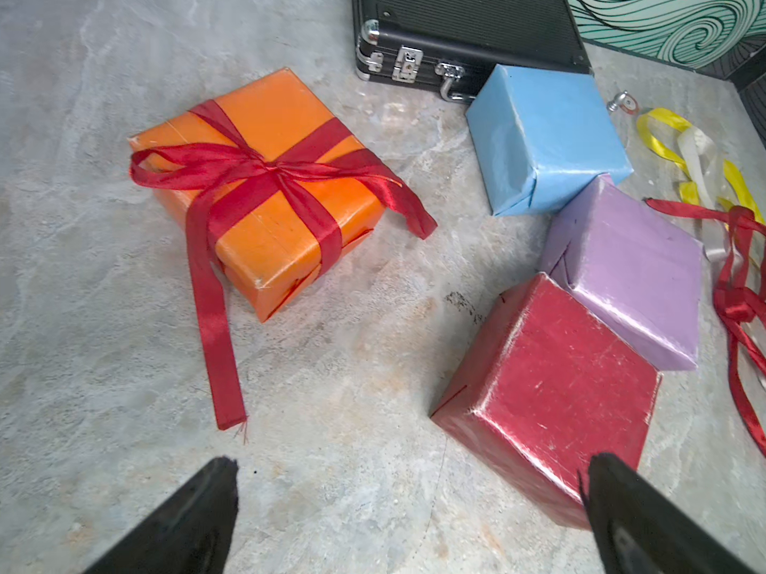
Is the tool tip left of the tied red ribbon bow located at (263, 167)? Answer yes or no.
No

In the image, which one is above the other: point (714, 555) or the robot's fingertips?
The robot's fingertips

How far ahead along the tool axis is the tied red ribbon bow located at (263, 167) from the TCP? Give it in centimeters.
18.8 centimeters

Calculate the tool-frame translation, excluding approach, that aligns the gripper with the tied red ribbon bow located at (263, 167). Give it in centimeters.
Left: 10.3 centimeters, up: 3.1 centimeters

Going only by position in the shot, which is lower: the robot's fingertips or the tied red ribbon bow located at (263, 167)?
The robot's fingertips

